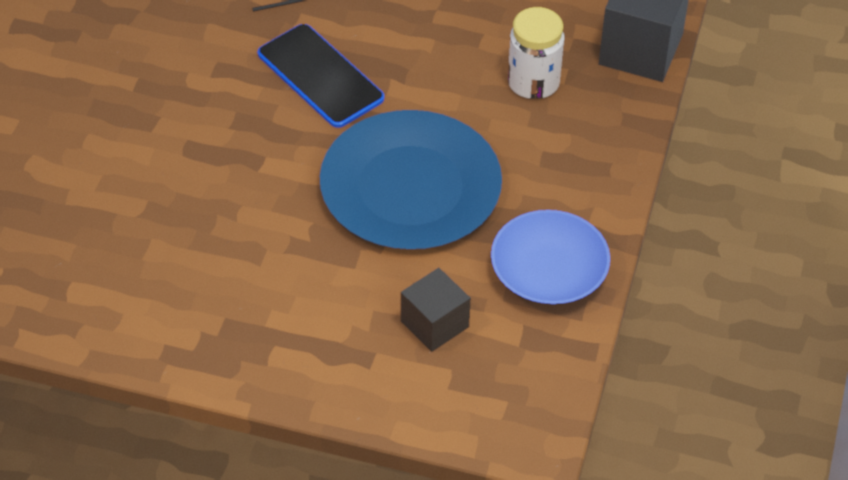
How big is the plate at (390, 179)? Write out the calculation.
Actual size ≈ 19.9 cm
Endpoints: (320, 179), (501, 179)
Size in pixels = 501 - 320 = 181 px
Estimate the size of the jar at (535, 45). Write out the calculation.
Actual size ≈ 10.3 cm
Endpoints: (531, 97), (539, 8)
Size in pixels = √((539 - 531)² + (97 - 8)²) = 89 px
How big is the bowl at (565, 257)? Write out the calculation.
Actual size ≈ 12.4 cm
Endpoints: (492, 257), (609, 257)
Size in pixels = 609 - 492 = 117 px
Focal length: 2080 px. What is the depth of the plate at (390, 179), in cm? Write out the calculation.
Distance = focal length · actual size / size in pixels = 2080 · 19.9 / 181 = 228.7 cm
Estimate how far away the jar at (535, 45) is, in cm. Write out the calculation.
Distance = focal length · actual size / size in pixels = 2080 · 10.3 / 89 = 240.7 cm
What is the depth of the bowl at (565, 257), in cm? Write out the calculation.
Distance = focal length · actual size / size in pixels = 2080 · 12.4 / 117 = 220.4 cm
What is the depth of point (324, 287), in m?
2.216
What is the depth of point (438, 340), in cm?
215.8
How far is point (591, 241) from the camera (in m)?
2.238
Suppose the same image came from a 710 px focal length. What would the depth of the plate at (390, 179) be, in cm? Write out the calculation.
Distance = focal length · actual size / size in pixels = 710 · 19.9 / 181 = 78.1 cm
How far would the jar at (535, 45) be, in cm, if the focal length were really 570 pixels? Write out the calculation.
Distance = focal length · actual size / size in pixels = 570 · 10.3 / 89 = 66.0 cm
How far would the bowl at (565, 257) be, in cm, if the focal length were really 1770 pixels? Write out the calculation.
Distance = focal length · actual size / size in pixels = 1770 · 12.4 / 117 = 187.6 cm
